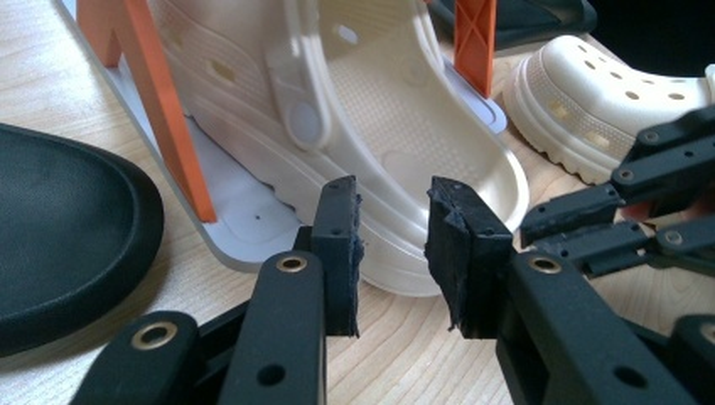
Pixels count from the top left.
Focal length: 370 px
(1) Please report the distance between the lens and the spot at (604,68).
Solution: 0.271 m from the camera.
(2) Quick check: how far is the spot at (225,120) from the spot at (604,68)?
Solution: ~0.273 m
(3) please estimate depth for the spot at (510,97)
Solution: 0.297 m.
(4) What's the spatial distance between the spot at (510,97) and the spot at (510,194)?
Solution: ~0.163 m
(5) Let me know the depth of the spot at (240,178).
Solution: Approximately 0.184 m.
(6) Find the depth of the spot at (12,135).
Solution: 0.144 m or so.
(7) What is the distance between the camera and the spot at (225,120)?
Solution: It's 0.174 m away.
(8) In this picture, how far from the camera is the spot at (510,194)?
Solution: It's roughly 0.167 m from the lens.
